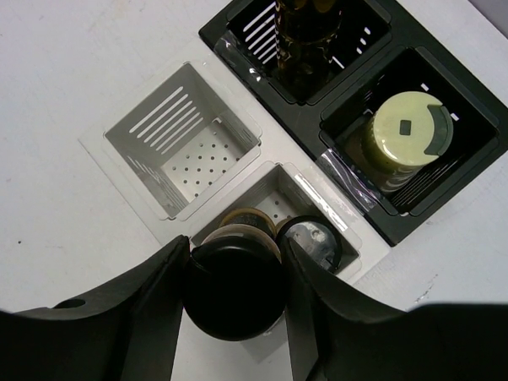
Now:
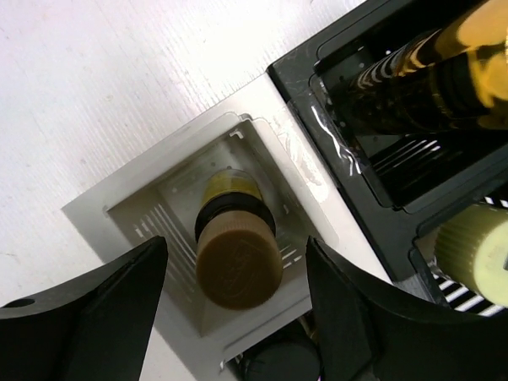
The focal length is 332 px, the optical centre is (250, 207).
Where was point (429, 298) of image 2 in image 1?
[345, 167]
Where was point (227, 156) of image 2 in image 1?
[211, 138]
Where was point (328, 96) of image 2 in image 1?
[237, 40]
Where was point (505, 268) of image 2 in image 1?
[401, 133]
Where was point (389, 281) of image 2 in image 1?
[310, 160]
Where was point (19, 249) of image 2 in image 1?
[66, 241]
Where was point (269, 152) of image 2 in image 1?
[204, 80]
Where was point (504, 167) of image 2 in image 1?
[375, 61]
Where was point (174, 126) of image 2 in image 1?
hidden
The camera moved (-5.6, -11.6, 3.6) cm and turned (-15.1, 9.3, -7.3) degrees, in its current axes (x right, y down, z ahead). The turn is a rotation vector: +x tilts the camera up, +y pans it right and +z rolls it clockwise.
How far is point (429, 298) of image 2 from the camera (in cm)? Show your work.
Same point in image 1: (345, 167)
Lens distortion: small
With the camera's turn undone = (345, 167) rotated by (15.1, -9.3, 7.3) degrees = (303, 86)
Parallax in y = 86 - 298 = -212 px
Pixels from centre = 86 - 207 = -121 px
Depth = (focal length * move down - pixels from centre * move ahead) / parallax = (332 * (-11.6) - (-121) * 3.6) / (-212) = (-3851.2 - (-435.6)) / (-212) = -3415.6 / (-212) = 16.1 cm
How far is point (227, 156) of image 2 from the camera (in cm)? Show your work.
Same point in image 1: (211, 138)
Lens distortion: small
With the camera's turn undone = (211, 138) rotated by (15.1, -9.3, 7.3) degrees = (164, 26)
Parallax in y = 26 - 156 = -130 px
Pixels from centre = 26 - 207 = -181 px
Depth = (focal length * move down - pixels from centre * move ahead) / parallax = (332 * (-11.6) - (-181) * 3.6) / (-130) = (-3851.2 - (-651.6)) / (-130) = -3199.6 / (-130) = 24.6 cm
